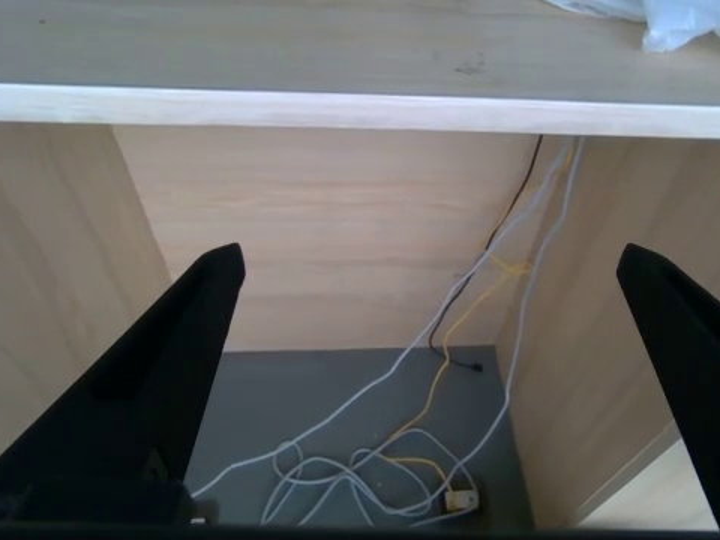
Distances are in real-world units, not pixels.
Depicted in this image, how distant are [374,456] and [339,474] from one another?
0.080 metres

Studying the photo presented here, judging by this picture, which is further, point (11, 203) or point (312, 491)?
point (312, 491)

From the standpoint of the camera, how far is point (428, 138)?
0.790 m

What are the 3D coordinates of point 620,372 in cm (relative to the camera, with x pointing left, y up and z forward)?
(-36.9, -14.6, 66.3)

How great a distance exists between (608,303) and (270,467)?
2.420 feet

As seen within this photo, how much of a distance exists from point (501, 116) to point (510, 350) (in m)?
0.905

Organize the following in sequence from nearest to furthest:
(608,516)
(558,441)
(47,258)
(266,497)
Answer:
(47,258)
(608,516)
(558,441)
(266,497)

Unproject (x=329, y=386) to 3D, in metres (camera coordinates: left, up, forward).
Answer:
(0.067, -0.270, 1.130)

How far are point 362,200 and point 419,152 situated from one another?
137mm

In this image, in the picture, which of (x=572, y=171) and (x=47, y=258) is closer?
(x=47, y=258)

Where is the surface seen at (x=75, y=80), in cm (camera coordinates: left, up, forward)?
(13.1, 8.8, 24.1)

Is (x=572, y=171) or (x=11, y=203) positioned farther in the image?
(x=572, y=171)

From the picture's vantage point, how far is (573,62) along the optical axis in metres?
0.270

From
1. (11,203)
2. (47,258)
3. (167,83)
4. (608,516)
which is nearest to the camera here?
(167,83)

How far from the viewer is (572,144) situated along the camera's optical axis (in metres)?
0.773

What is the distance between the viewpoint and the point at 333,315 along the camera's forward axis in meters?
1.106

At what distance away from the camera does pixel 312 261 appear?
0.985m

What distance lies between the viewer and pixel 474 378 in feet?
3.720

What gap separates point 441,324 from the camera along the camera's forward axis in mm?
1135

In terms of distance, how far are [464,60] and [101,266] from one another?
2.131 feet

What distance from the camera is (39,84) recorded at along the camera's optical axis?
23.8 cm

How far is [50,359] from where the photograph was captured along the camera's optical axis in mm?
629

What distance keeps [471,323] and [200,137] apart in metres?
0.699
